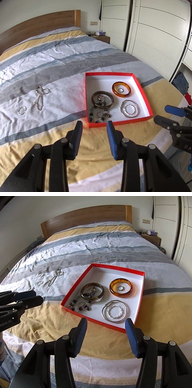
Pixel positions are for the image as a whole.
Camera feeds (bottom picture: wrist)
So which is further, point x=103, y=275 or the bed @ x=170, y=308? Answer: Point x=103, y=275 is more distant.
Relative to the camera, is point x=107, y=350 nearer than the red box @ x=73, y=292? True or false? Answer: true
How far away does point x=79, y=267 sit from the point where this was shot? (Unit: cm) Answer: Close to 42.0 cm.
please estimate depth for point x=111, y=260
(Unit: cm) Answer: Roughly 41.7 cm from the viewpoint.
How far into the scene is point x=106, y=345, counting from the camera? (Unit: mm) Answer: Close to 182 mm.
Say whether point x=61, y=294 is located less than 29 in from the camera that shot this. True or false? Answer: true
